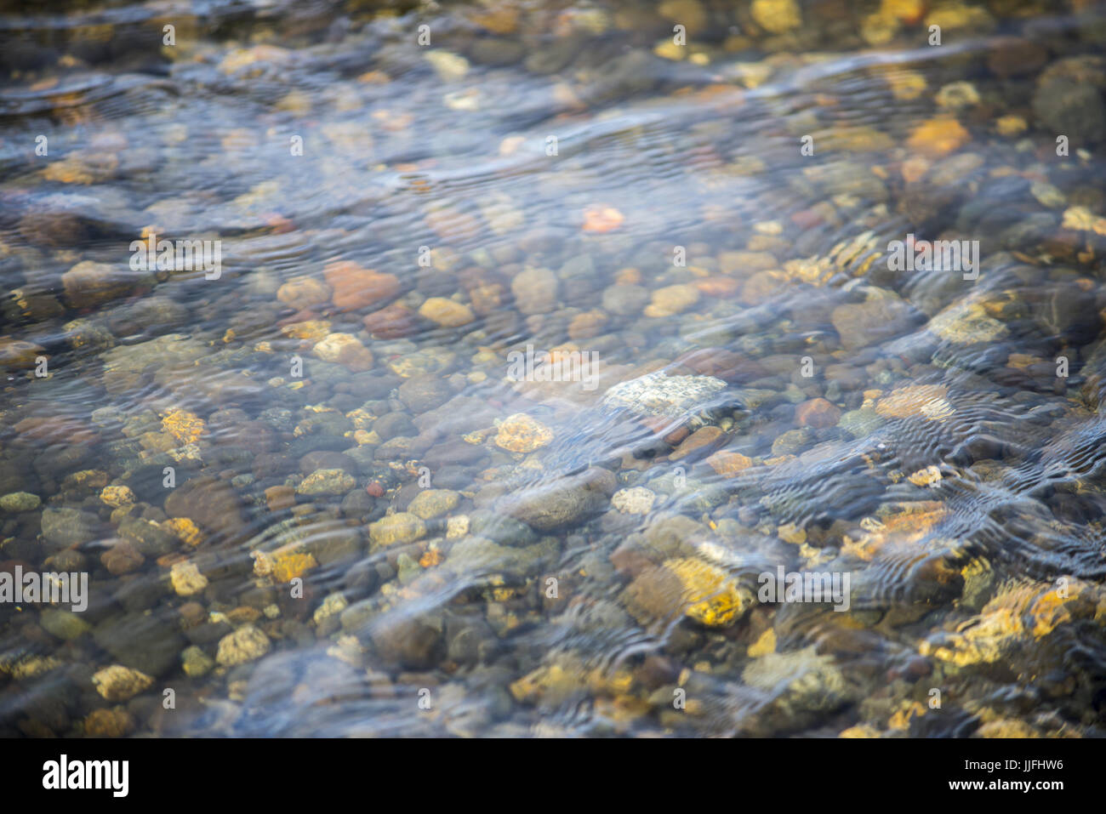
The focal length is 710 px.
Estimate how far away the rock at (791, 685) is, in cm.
212.7
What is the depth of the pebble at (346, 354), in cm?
317.4
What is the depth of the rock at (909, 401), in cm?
286.9
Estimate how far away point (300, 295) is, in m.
3.43
